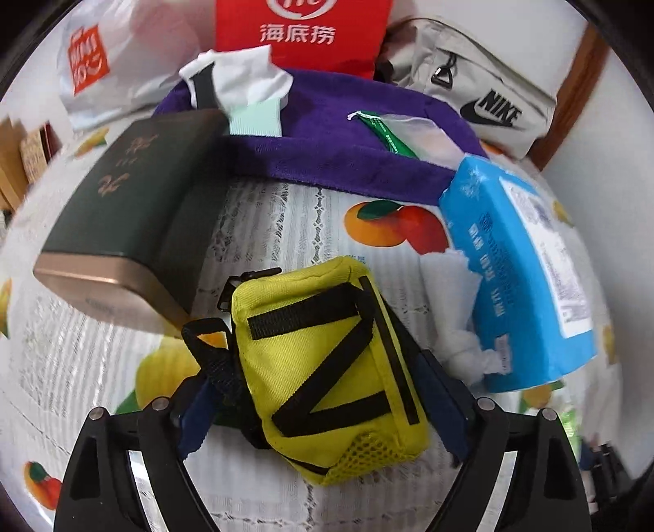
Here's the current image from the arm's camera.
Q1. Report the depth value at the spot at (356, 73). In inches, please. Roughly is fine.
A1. 10 inches.

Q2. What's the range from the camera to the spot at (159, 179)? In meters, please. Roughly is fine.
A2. 0.08 meters.

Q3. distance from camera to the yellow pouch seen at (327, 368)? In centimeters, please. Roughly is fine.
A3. 9 centimeters.

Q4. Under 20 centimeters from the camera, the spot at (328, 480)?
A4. Yes.

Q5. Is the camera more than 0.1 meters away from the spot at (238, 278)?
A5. Yes.

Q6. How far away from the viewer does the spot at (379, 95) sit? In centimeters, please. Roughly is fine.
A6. 26 centimeters.

